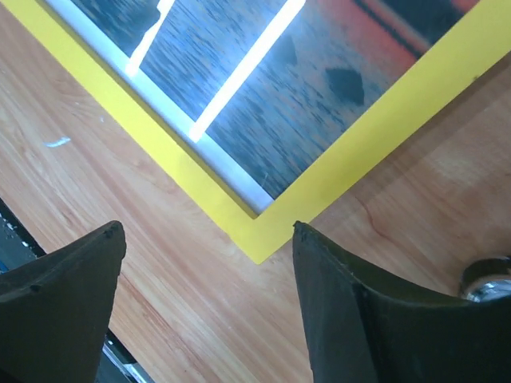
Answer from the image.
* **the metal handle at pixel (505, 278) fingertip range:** 12.0 centimeters
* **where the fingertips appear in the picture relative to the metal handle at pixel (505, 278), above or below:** above
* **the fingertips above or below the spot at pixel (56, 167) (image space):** below
